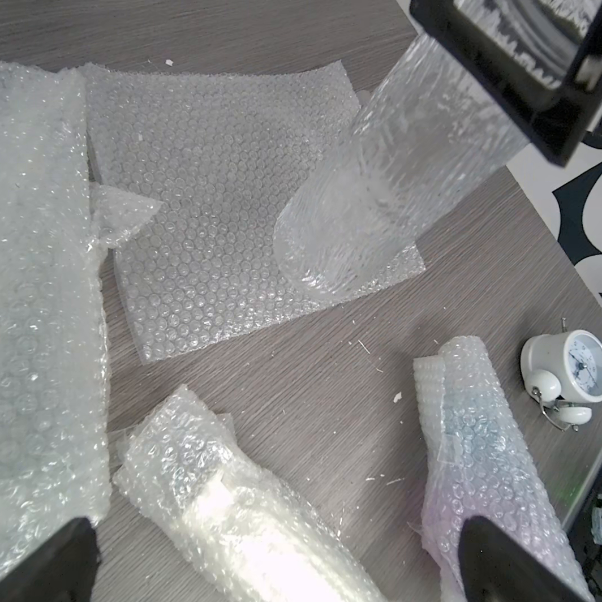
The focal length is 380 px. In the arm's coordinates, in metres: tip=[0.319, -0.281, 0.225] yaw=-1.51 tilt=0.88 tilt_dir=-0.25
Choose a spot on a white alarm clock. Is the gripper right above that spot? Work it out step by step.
White alarm clock: at (564, 361)
Where the gripper would land: (182, 504)
Gap right in the picture ≈ 0.387 m
Gap up in the picture ≈ 0.121 m
Picture right, in the arm's axes = (cos(yaw), sin(yaw)) = (cos(-1.51), sin(-1.51)) = (0.061, -0.998)
Picture up, in the arm's axes = (-sin(yaw), cos(yaw)) = (0.998, 0.061)
Move = gap right × picture right + gap up × picture up = 0.387 × (0.061, -0.998) + 0.121 × (0.998, 0.061) = (0.144, -0.379) m
Target = tip + move = (0.319, -0.281) + (0.144, -0.379) = (0.463, -0.660) m
Length of the move = √(0.144² + (-0.379)²) = 0.405 m
Lined up (within 0.02 m)? 0.405 ≥ 0.02, so no
